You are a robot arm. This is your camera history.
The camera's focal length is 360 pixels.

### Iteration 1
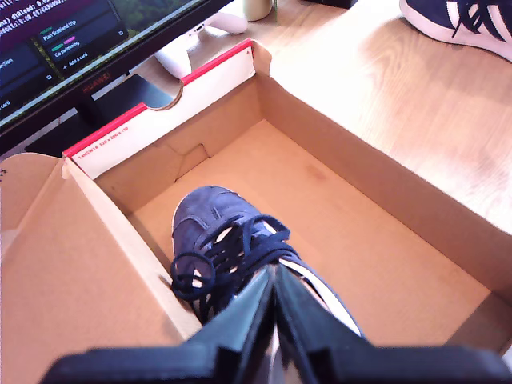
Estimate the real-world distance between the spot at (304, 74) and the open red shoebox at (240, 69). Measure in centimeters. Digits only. 16.0
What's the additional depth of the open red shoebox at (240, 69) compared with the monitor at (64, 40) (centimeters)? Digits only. 5.1
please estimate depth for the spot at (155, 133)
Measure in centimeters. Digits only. 34.8

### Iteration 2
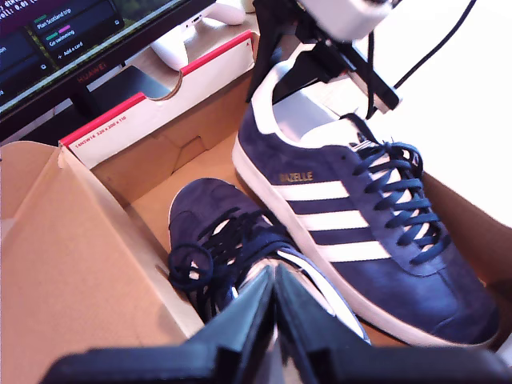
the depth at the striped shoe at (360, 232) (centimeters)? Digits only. 26.5
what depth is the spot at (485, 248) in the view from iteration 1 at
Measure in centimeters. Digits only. 28.1
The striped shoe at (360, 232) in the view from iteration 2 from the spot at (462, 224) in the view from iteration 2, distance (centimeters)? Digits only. 9.0
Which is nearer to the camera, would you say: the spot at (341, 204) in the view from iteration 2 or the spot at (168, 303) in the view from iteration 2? spot at (168, 303) in the view from iteration 2
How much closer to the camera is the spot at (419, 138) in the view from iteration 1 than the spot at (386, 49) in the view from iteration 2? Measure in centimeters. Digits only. 8.3
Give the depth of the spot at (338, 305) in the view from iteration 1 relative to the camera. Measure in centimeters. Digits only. 23.8
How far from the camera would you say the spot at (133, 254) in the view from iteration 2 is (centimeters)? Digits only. 24.2
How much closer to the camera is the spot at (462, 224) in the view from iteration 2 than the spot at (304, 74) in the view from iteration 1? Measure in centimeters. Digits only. 21.3
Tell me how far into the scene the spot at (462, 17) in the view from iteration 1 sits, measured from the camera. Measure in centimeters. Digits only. 45.8
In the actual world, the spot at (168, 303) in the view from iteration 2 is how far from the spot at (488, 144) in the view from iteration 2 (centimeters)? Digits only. 36.7
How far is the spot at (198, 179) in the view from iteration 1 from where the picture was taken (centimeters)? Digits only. 41.7
